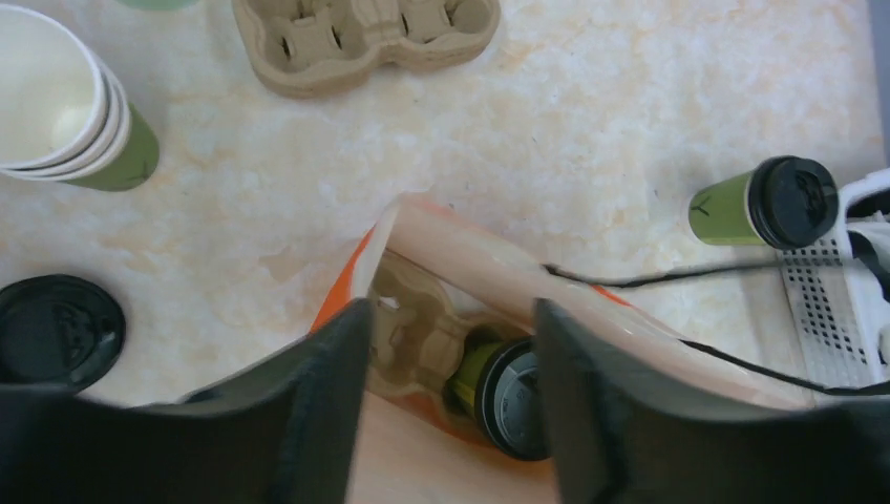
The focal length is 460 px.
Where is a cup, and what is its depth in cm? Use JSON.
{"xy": [770, 207], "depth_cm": 40.4}
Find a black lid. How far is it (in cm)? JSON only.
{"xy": [63, 326], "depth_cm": 34.3}
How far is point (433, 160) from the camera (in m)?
0.449
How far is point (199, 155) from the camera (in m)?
0.394
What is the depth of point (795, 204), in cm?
41.1
